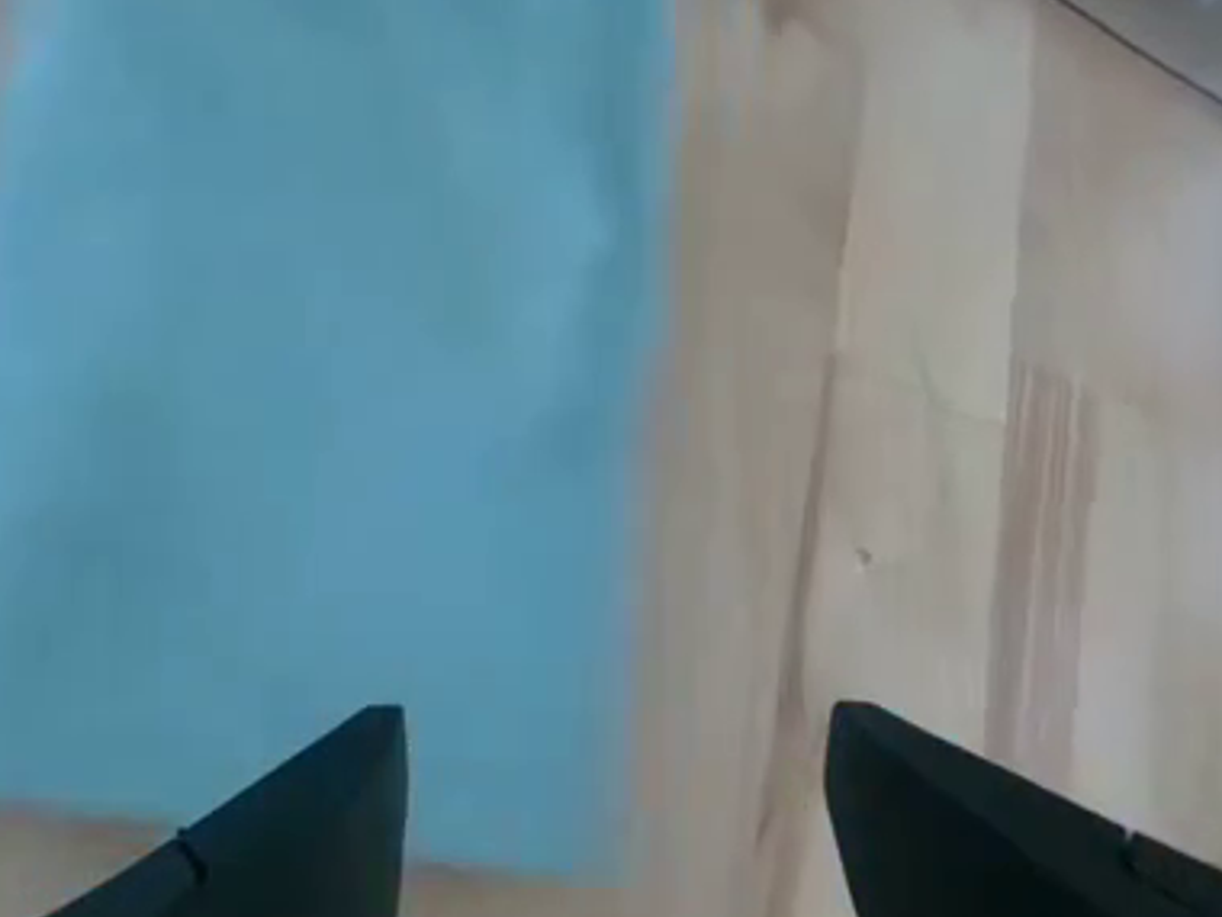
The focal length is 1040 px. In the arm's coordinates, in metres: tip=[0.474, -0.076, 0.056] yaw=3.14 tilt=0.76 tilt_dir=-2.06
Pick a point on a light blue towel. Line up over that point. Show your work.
Light blue towel: pixel (258, 513)
Spot straight below the gripper: (447, 802)
Error right in the image ≈ -0.032 m
Error up in the image ≈ 0.042 m
Image right, in the arm's axes = (cos(yaw), sin(yaw)) = (cos(3.14), sin(3.14)) = (-1.000, 0.002)
Image up, in the arm's axes = (-sin(yaw), cos(yaw)) = (-0.002, -1.000)
Move = error right * image right + error up * image up = -0.032 * (-1.000, 0.002) + 0.042 * (-0.002, -1.000) = (0.032, -0.042) m
Goal = tip + move = (0.474, -0.076) + (0.032, -0.042) = (0.506, -0.118) m
Length of the move = sqrt(0.032^2 + (-0.042)^2) = 0.053 m
Already lined up (within 0.02 m)? 0.053 >= 0.02, so no
